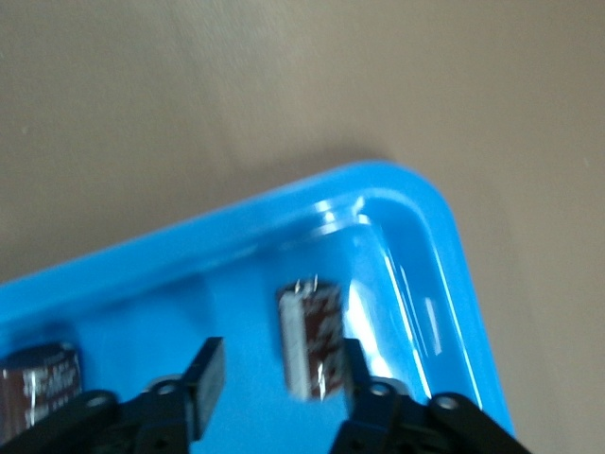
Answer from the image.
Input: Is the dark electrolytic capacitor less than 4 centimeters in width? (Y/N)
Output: Y
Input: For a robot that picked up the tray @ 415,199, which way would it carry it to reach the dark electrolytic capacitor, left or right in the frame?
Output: left
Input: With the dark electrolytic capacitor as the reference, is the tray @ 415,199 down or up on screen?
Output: up
